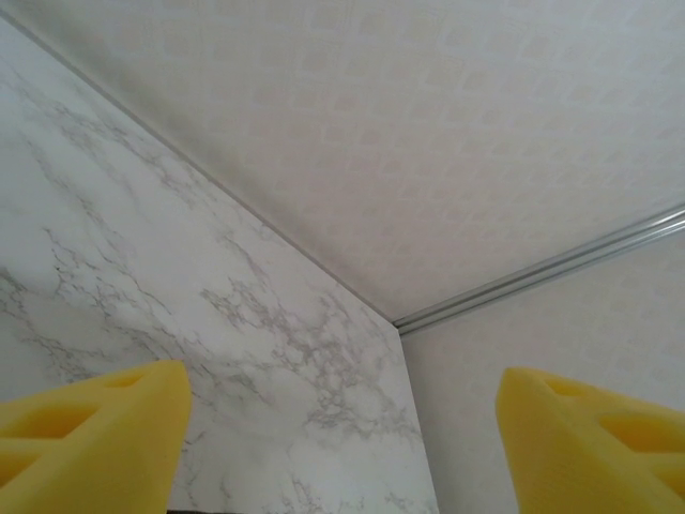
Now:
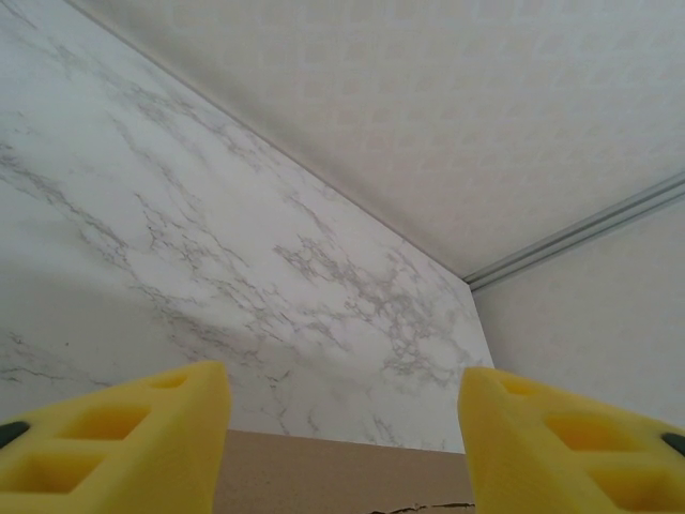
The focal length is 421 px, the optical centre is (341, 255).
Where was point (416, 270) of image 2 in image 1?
[348, 315]
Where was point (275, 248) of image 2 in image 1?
[202, 293]
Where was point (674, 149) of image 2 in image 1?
[587, 220]
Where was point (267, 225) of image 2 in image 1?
[195, 267]
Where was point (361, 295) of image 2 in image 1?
[290, 342]
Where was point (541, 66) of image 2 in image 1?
[479, 136]
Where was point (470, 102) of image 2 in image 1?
[412, 159]
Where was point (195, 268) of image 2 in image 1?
[107, 315]
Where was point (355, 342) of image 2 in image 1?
[280, 394]
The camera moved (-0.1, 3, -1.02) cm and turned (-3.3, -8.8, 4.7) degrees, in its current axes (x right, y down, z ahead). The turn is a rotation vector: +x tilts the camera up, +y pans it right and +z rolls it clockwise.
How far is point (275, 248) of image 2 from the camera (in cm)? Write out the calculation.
In image 1: (202, 293)
Lens distortion: small
Without the rotation = (202, 293) rotated by (3.3, 8.8, -4.7) degrees = (274, 276)
Parallax in y = 276 - 248 = 28 px
Pixels from centre = 276 - 255 = 21 px
Depth = (focal length × move down - pixels from centre × move ahead) / parallax = (421 × 3 - 21 × (-1.02)) / 28 = (1263 - (-21.42)) / 28 = 1284.42 / 28 = 45.9 cm
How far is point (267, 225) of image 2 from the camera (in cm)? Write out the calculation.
In image 1: (195, 267)
Lens distortion: small
Without the rotation = (195, 267) rotated by (3.3, 8.8, -4.7) degrees = (265, 252)
Parallax in y = 252 - 225 = 27 px
Pixels from centre = 252 - 255 = -3 px
Depth = (focal length × move down - pixels from centre × move ahead) / parallax = (421 × 3 - (-3) × (-1.02)) / 27 = (1263 - 3.06) / 27 = 1259.94 / 27 = 46.7 cm
